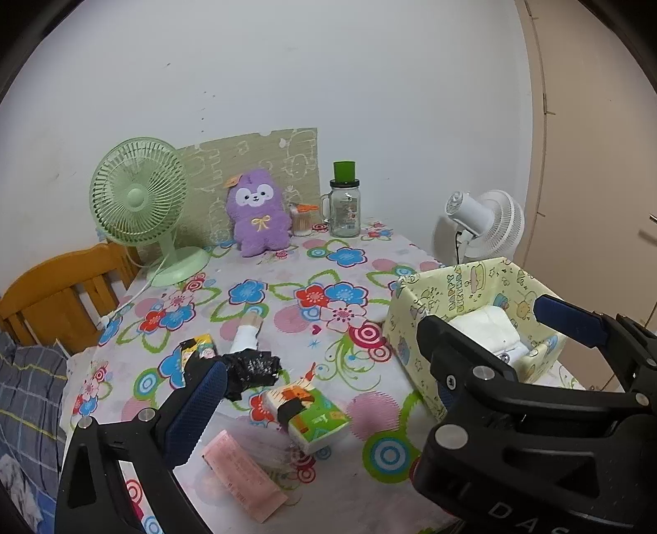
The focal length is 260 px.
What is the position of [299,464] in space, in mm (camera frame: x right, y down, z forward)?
(-27, 181, 183)

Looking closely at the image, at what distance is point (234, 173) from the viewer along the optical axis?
614 millimetres

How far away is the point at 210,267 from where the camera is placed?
0.55 m

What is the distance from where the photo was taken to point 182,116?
490 mm

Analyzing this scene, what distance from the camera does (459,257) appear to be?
80.0 cm

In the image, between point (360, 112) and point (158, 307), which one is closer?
point (158, 307)

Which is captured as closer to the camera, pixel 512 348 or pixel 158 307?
pixel 512 348

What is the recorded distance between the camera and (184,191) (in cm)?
42.6

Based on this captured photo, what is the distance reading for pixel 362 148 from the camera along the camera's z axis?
69.5 cm

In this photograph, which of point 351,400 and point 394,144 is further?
point 394,144

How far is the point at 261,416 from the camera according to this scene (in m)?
0.23

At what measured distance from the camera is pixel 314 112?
23.84 inches

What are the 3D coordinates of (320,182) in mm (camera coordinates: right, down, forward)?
(-24, -241, 703)

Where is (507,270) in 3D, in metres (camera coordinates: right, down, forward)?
(0.258, -0.001, 0.303)

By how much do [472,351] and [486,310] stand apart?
28.2cm

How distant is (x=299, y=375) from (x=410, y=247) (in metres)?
0.41

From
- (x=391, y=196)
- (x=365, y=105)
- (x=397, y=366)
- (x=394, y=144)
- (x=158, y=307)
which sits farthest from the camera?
(x=391, y=196)

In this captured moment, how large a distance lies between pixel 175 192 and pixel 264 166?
28.5 cm

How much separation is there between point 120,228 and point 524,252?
61.50 inches

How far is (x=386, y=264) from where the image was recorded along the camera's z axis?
50.7 cm

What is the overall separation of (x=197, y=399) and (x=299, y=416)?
0.14 meters

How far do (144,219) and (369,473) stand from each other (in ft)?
1.70

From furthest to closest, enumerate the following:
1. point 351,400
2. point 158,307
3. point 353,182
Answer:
1. point 353,182
2. point 158,307
3. point 351,400
